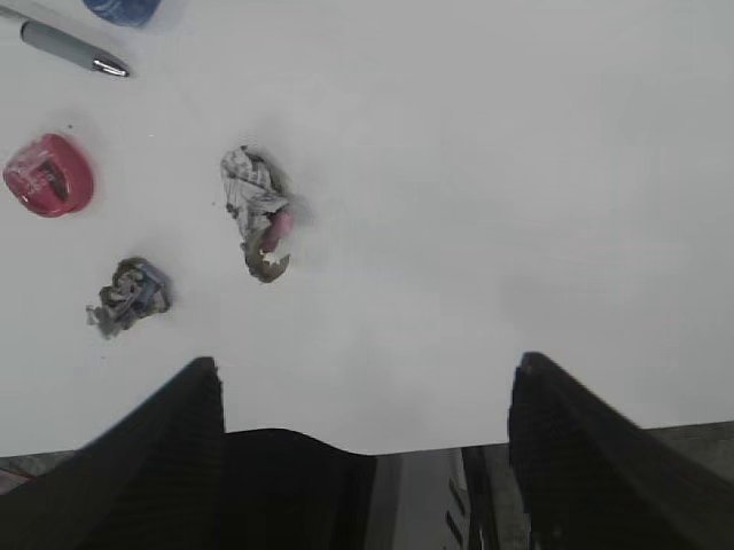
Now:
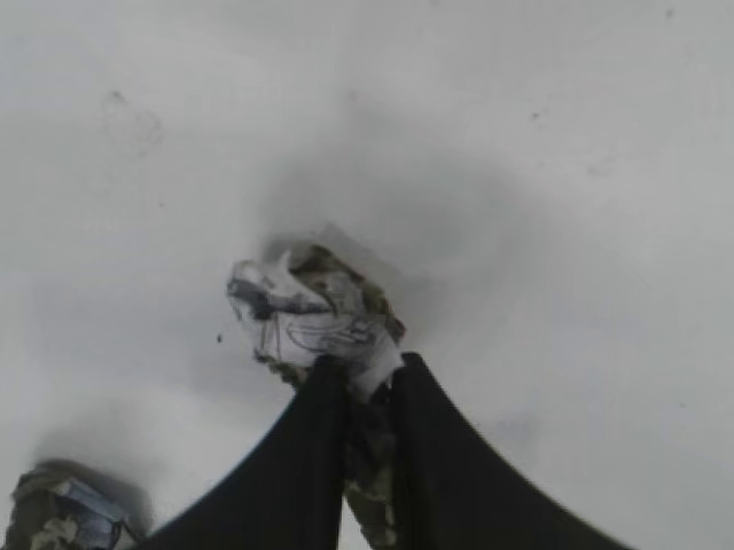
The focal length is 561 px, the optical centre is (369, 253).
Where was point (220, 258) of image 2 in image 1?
[217, 163]
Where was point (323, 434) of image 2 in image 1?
on the gripper
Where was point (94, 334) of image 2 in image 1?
[164, 193]
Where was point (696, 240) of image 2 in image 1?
[414, 172]
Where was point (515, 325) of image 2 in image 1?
[339, 208]
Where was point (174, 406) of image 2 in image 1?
[191, 233]
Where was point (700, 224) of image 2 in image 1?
[415, 165]
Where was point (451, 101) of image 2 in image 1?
[308, 104]
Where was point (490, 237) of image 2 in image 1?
[326, 164]
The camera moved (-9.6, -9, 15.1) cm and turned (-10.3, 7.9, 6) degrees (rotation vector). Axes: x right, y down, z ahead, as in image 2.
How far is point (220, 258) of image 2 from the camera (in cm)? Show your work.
In image 1: (217, 163)
Lens distortion: small
Without the rotation = (217, 163) rotated by (10.3, -7.9, -6) degrees = (106, 70)
Shift in y = 70 - 258 = -188 px
Pixels from centre = 70 - 253 = -183 px
Depth = (focal length * move down - pixels from centre * move ahead) / shift = (561 * (-9) - (-183) * 15.1) / (-188) = (-5049 - (-2763.3)) / (-188) = -2285.7 / (-188) = 12.2 cm
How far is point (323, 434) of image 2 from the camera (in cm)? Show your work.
In image 1: it moves with the camera, so can't triangulate
Depth by eye ~ 8.6 cm
